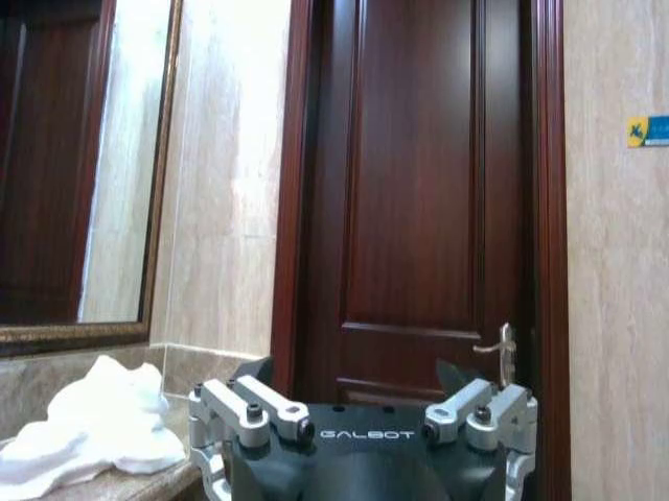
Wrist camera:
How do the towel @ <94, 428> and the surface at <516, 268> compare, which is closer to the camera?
the towel @ <94, 428>

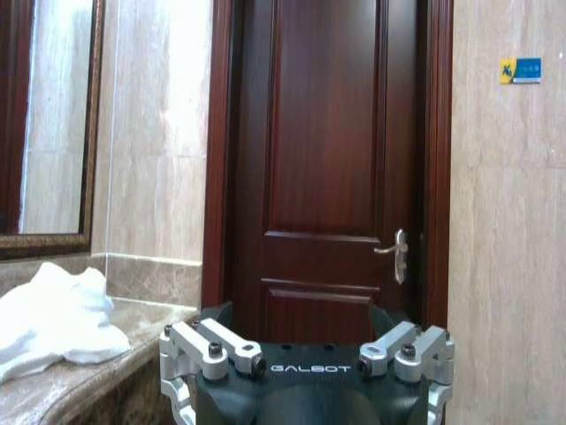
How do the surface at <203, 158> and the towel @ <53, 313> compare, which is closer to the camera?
the towel @ <53, 313>

